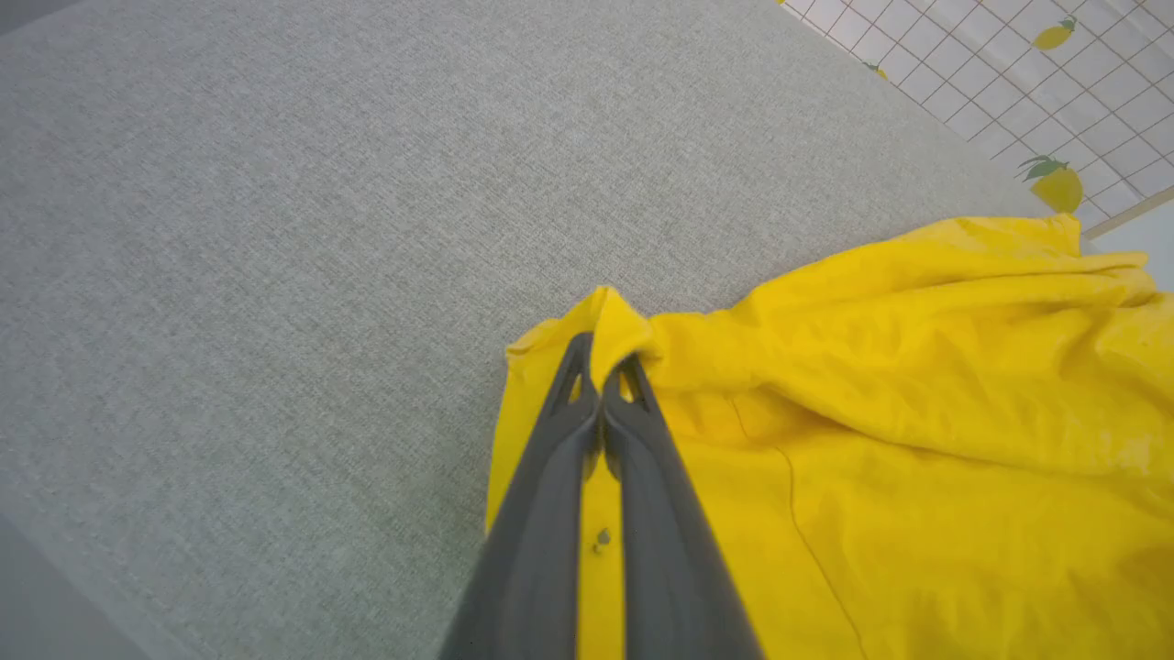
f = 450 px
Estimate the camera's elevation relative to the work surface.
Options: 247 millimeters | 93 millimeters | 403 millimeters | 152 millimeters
152 millimeters

